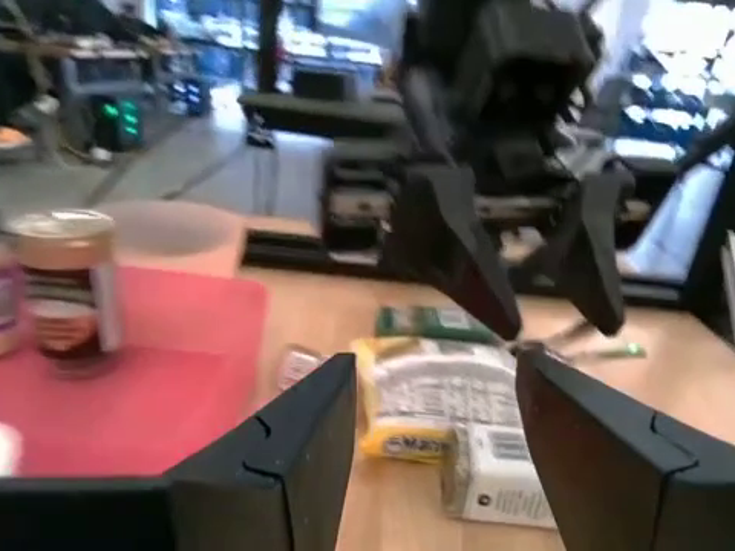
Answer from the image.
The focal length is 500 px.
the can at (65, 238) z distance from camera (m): 0.322
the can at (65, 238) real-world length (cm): 12.0
